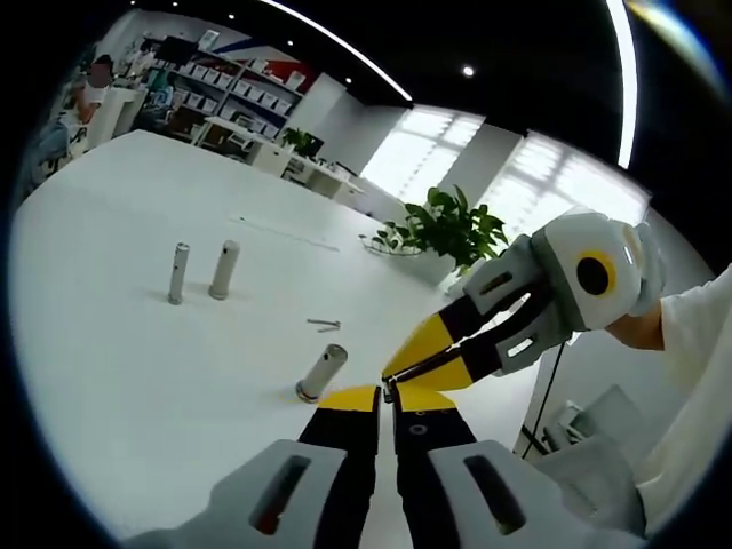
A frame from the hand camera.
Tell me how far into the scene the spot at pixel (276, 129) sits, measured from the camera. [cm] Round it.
395
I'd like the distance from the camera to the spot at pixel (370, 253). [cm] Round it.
75
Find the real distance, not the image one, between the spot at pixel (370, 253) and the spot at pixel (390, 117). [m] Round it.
4.65
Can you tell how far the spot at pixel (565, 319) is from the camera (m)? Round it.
0.13
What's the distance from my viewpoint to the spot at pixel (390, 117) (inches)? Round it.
162
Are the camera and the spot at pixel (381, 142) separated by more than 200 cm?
yes
